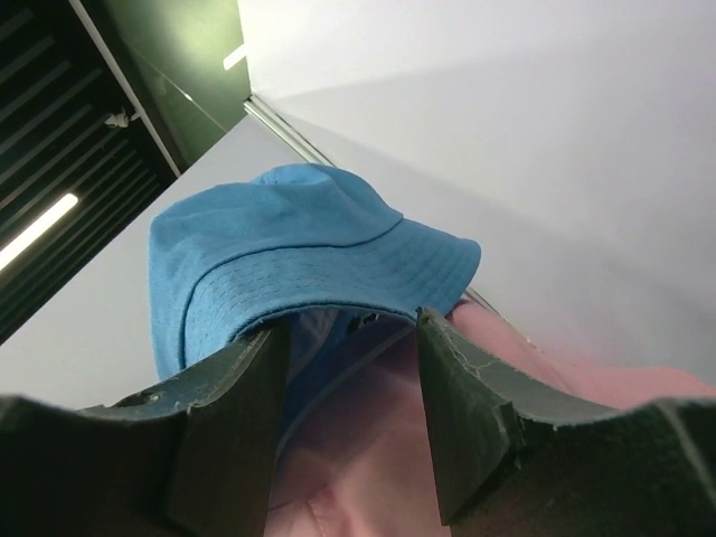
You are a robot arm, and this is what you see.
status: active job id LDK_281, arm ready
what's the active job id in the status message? the active job id is LDK_281.
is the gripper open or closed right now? it's open
Gripper needs to go left or right to reach the brim @ <291, 246>? In the photo, the brim @ <291, 246> is found to the left of the gripper.
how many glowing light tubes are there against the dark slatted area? just one
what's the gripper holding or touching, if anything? looks like a blue fabric hat
